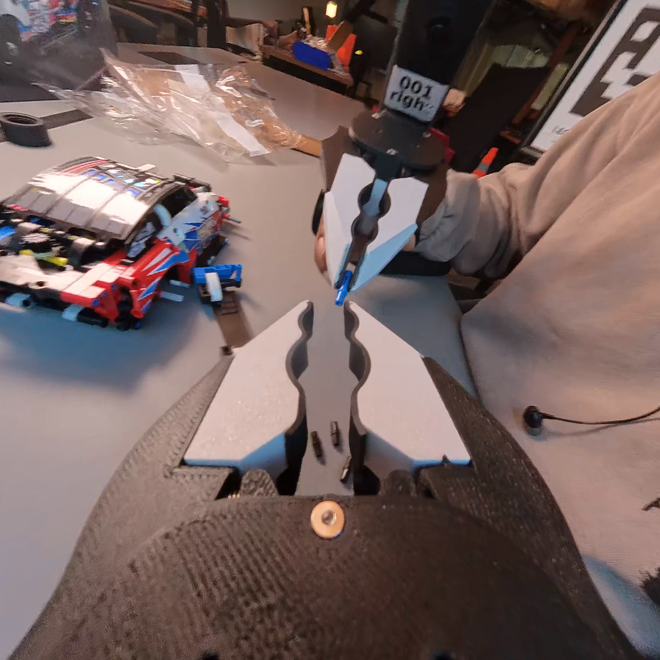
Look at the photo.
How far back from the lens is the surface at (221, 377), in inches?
around 3.4 inches
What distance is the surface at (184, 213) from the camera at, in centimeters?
around 24.7 centimeters
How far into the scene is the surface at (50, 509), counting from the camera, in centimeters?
around 13.1 centimeters
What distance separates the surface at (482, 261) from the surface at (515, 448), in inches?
around 14.1 inches
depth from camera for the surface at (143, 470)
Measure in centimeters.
around 6.1 centimeters
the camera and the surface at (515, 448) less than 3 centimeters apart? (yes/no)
no
